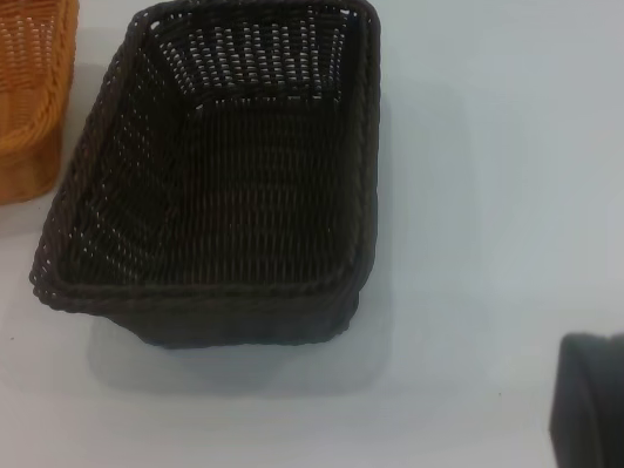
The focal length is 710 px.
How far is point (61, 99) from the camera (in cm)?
49.0
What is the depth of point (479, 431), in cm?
41.5
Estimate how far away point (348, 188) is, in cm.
43.2
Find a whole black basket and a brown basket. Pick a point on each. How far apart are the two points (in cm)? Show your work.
Whole black basket: pixel (228, 175), depth ≈ 54.7 cm
Brown basket: pixel (6, 81), depth ≈ 61.3 cm
Gap across the image ≈ 21.3 cm
Depth gap = 61.3 - 54.7 = 6.6 cm
Distance = sqrt(gap across the image^2 + depth gap^2) = sqrt(21.3^2 + 6.6^2) = 22.3 cm
